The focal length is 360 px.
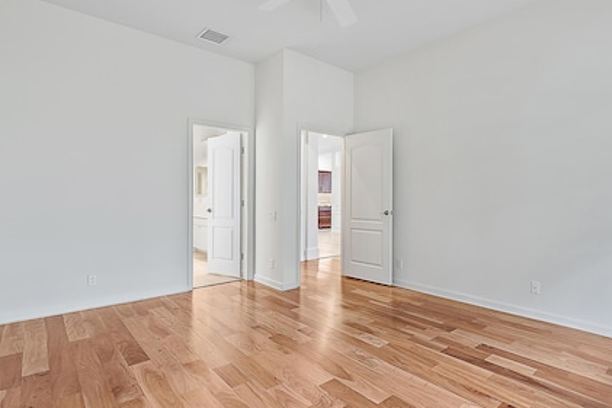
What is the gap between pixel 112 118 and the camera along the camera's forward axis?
4136 millimetres

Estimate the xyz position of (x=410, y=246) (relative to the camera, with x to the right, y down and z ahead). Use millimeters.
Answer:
(1399, 553, 4572)

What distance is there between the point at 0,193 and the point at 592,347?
5.29 metres

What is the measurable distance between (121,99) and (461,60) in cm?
382

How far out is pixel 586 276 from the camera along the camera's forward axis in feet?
9.74

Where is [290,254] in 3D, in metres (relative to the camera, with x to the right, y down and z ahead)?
(-0.17, 0.66, 4.71)

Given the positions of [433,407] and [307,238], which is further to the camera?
[307,238]

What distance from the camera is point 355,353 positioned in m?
2.70

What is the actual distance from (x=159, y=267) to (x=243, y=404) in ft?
8.95

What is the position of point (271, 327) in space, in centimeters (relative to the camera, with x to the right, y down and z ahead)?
(-29, 113, 333)

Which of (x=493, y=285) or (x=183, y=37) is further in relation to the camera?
(x=183, y=37)

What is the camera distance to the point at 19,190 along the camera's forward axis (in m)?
3.69

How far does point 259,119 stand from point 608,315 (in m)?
4.47

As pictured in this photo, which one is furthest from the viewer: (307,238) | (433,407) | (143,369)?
(307,238)

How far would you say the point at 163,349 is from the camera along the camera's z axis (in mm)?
2935

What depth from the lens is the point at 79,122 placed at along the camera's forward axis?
3.97 metres

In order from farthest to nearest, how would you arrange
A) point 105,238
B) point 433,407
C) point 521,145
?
point 105,238, point 521,145, point 433,407

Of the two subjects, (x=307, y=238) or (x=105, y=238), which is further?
(x=307, y=238)

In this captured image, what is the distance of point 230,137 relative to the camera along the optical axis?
536 cm

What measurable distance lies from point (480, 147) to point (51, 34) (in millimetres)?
4520

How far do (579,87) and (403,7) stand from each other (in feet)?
5.94

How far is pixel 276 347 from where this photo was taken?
287 cm

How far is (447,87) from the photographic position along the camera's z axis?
413 cm
